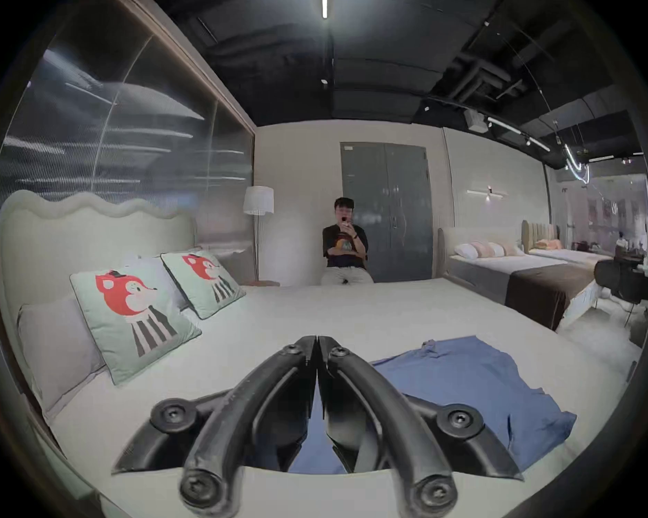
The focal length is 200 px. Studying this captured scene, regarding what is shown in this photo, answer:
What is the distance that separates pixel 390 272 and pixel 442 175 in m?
1.872

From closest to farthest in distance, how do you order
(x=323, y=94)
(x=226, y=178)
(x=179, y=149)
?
(x=179, y=149)
(x=226, y=178)
(x=323, y=94)

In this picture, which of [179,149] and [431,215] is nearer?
[179,149]

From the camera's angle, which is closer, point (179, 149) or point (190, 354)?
point (190, 354)

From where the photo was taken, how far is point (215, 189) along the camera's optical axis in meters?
1.769

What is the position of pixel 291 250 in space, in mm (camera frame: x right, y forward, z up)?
(-479, 2885, 120)

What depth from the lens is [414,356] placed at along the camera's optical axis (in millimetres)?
478

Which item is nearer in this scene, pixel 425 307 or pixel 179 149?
pixel 425 307

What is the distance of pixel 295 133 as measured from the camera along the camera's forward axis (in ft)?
8.795

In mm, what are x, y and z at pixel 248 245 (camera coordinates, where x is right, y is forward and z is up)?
(-1043, 2581, 187)

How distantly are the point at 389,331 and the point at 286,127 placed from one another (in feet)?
10.623

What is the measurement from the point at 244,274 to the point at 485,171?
447.3 cm

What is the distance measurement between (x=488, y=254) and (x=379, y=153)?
224.8 centimetres

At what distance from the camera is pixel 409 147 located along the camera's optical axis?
265.3cm

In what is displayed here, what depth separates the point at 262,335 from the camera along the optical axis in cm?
67.4

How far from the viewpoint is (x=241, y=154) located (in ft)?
7.684

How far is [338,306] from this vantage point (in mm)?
950

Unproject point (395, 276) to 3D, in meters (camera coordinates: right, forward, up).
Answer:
(1.118, 2.929, -0.274)

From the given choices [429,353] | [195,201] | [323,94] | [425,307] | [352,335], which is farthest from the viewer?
[323,94]

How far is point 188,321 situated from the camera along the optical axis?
0.615m

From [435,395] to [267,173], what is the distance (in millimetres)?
3140

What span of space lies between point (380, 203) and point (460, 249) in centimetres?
140.8

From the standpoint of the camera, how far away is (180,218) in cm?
118.6
